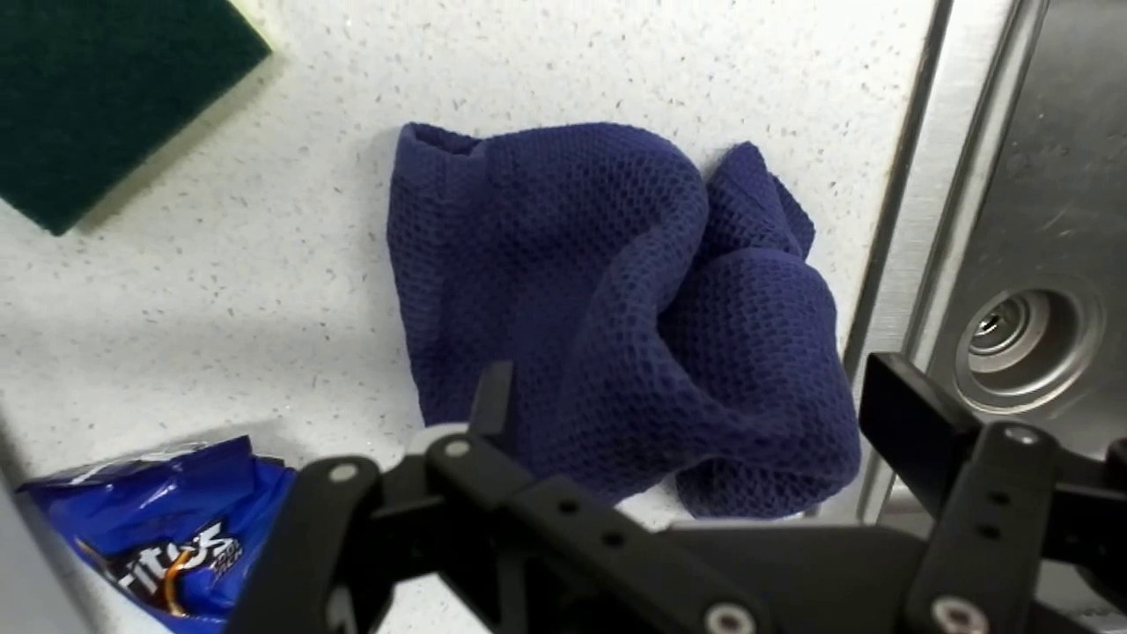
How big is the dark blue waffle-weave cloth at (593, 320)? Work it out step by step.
True size ~ 15.7 cm
Edge pixels: (404, 321), (835, 319)
Size in the image = sqrt((835 - 404)**2 + (321 - 319)**2) = 431 px
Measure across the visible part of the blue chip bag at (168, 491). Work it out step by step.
True size ~ 6.7 cm
Edge pixels: (106, 579), (203, 443)
Size in the image = sqrt((203 - 106)**2 + (579 - 443)**2) = 167 px
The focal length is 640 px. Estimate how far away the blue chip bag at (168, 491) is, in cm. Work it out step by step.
Depth = focal length * true size / size in the image = 640 * 6.7 / 167 = 25.7 cm
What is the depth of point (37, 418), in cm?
28.3
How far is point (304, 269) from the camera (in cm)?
26.7
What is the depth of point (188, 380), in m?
0.283
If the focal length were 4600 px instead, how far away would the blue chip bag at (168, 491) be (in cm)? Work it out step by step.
Depth = focal length * true size / size in the image = 4600 * 6.7 / 167 = 184.6 cm
